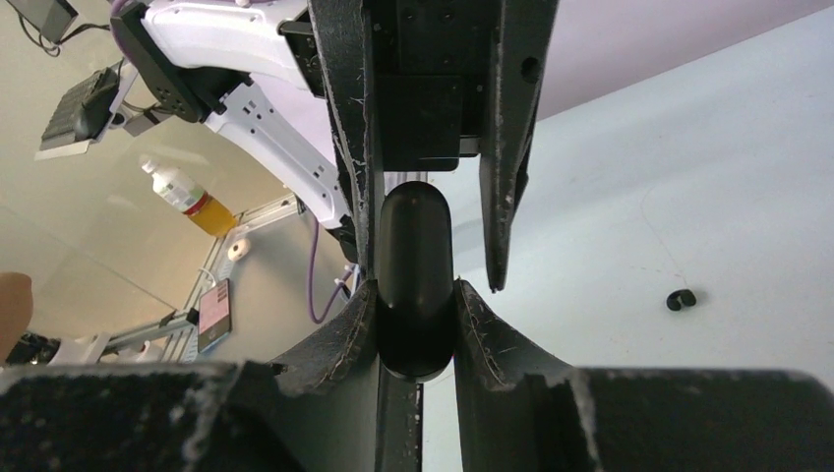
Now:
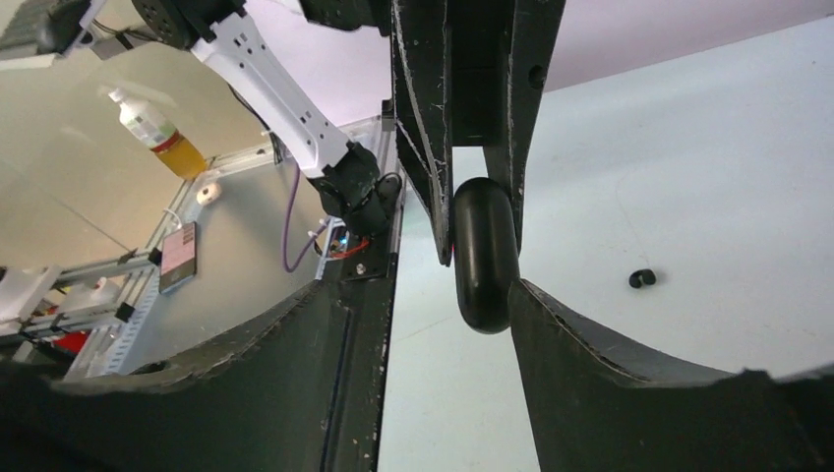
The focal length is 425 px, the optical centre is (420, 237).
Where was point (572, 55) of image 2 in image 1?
[580, 73]
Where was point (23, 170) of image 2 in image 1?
[74, 244]
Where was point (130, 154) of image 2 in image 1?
[166, 218]
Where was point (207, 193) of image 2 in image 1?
[237, 249]
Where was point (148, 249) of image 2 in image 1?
[186, 309]
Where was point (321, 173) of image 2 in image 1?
[338, 223]
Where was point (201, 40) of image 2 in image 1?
[212, 113]
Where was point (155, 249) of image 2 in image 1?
[193, 309]
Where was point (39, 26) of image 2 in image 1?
[76, 115]
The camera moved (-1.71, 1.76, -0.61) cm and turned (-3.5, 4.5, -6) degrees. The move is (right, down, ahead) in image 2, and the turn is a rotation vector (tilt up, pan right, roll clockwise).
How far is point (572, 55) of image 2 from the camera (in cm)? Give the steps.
Same point in image 1: (580, 73)
Lens distortion: small
Without the rotation = (580, 73) rotated by (3.5, -4.5, 6) degrees = (564, 64)
Shift in y = 64 - 55 = 9 px, too small to triangulate
Estimated depth ≈ 74.6 cm
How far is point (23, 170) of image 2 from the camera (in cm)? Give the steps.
Same point in image 1: (74, 244)
Lens distortion: small
Without the rotation = (74, 244) rotated by (3.5, -4.5, 6) degrees = (16, 177)
Shift in x = 16 - 23 = -7 px, too small to triangulate
Estimated depth ≈ 117.9 cm
